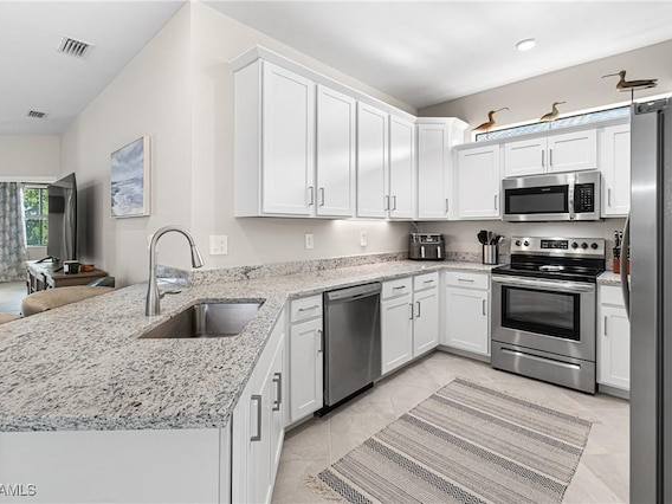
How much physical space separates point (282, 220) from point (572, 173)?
253 centimetres

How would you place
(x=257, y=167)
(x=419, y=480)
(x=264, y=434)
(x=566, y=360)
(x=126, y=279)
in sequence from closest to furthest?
1. (x=264, y=434)
2. (x=419, y=480)
3. (x=257, y=167)
4. (x=566, y=360)
5. (x=126, y=279)

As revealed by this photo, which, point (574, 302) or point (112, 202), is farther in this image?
point (112, 202)

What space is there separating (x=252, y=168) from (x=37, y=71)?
2674 mm

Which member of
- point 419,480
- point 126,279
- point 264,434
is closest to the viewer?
point 264,434

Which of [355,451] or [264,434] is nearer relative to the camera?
[264,434]

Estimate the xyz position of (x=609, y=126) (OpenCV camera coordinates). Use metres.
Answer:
(2.23, -1.03, 2.99)

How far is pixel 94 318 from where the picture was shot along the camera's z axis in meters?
1.50

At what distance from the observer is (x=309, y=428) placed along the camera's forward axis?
7.67 ft

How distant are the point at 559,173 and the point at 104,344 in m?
3.58

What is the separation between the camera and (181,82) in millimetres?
2519

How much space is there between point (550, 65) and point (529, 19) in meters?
0.98

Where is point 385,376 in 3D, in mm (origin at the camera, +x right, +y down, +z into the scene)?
(416, 1062, 3100)

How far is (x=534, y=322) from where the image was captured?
10.2ft

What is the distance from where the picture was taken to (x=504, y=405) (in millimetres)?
2647

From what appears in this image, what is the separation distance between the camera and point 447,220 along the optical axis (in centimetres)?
419

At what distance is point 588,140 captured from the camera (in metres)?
3.10

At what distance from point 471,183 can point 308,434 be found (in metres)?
2.89

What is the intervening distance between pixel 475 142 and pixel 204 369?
3.62m

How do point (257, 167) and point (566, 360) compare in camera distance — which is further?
point (566, 360)

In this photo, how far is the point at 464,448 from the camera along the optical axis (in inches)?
83.2

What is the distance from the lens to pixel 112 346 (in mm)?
1148

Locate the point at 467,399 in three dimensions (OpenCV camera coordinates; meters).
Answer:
(0.99, 1.10, 2.74)
